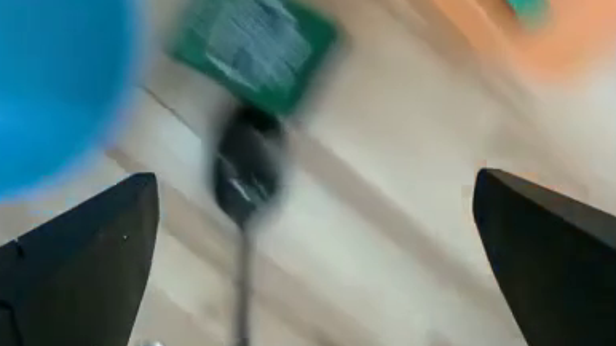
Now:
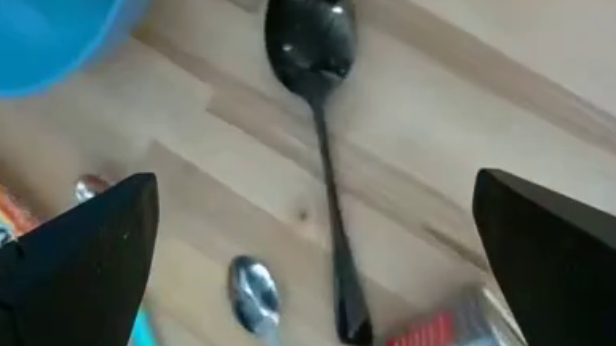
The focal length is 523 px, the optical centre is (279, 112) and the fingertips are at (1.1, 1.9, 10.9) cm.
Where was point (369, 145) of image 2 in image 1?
[276, 258]
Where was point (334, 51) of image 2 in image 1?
[264, 181]
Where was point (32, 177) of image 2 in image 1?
out of view
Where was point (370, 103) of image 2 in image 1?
[283, 225]
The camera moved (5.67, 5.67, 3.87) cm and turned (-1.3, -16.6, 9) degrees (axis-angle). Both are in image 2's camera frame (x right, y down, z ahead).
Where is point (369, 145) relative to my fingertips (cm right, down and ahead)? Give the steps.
In image 1: (276, 258)
Lens distortion: small
With the camera's turn undone = (276, 258) rotated by (1.3, 16.6, -9) degrees = (454, 238)
Shift in y = 238 - 145 = 93 px
Pixels from centre = 238 - 112 = 126 px
Depth = (focal length * move down - pixels from centre * move ahead) / shift = (523 * 5.67 - 126 * 3.87) / 93 = (2965.41 - 487.62) / 93 = 2477.79 / 93 = 26.6 cm
Right of the camera = (x - centre x) * depth / focal length = (369 - 279) * 26.6 / 523 = 4.6 cm
Down from the camera = (y - centre y) * depth / focal length = (145 - 112) * 26.6 / 523 = 1.7 cm
From the fingertips = (right, down, depth) - fingertips = (4.6, 1.7, 26.6) - (1.1, 1.9, 10.9) = (3.5, -0.2, 15.7) cm
Is that point where the fingertips would close? no
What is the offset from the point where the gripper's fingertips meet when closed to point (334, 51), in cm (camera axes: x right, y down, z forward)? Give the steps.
In image 1: (264, 181)
Lens distortion: small
With the camera's turn undone = (264, 181) rotated by (1.3, 16.6, -9) degrees = (429, 161)
Shift in y = 161 - 51 = 110 px
Pixels from centre = 161 - 112 = 49 px
Depth = (focal length * move down - pixels from centre * move ahead) / shift = (523 * 5.67 - 49 * 3.87) / 110 = (2965.41 - 189.63) / 110 = 2775.78 / 110 = 25.2 cm
Right of the camera = (x - centre x) * depth / focal length = (334 - 279) * 25.2 / 523 = 2.7 cm
Down from the camera = (y - centre y) * depth / focal length = (51 - 112) * 25.2 / 523 = -2.9 cm
From the fingertips = (right, down, depth) - fingertips = (2.7, -2.9, 25.2) - (1.1, 1.9, 10.9) = (1.6, -4.8, 14.3) cm
Is that point where the fingertips would close? no
